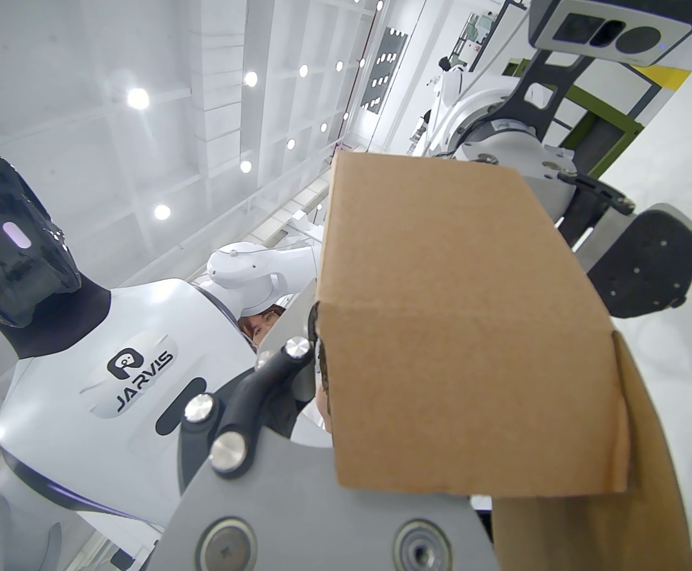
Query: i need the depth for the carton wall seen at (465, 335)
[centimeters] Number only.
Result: 6.1
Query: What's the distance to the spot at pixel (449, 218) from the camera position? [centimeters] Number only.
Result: 8.7
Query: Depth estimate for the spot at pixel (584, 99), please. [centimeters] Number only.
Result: 51.9
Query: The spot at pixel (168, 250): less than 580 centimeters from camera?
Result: Yes
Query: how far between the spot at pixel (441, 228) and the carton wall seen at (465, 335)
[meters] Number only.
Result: 0.037
